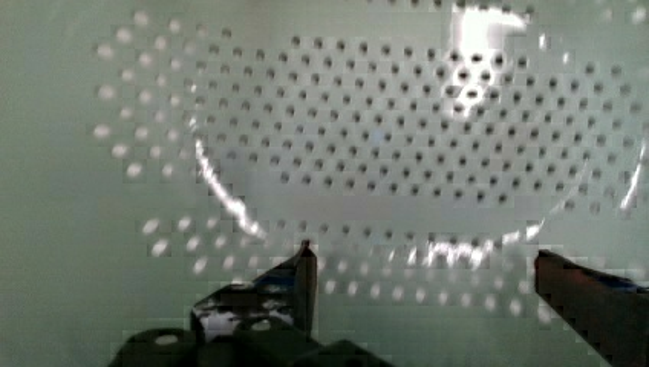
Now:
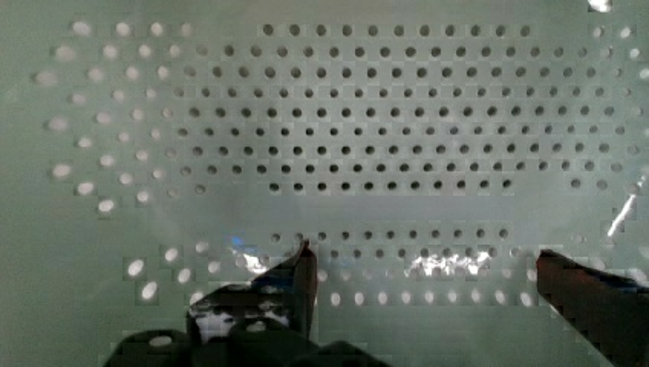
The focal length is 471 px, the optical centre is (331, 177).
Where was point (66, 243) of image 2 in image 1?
out of view
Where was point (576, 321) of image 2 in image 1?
on the gripper
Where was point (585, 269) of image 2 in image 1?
on the gripper
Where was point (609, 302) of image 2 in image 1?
on the gripper
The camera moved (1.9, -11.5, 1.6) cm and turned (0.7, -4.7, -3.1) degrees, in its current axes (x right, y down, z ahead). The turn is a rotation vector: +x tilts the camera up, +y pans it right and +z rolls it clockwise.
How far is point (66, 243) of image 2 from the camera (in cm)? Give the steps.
Same point in image 1: out of view, so can't triangulate
Estimated depth ~ 17.5 cm
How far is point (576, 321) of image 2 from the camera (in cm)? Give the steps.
Same point in image 1: it moves with the camera, so can't triangulate
Estimated depth ~ 14.6 cm
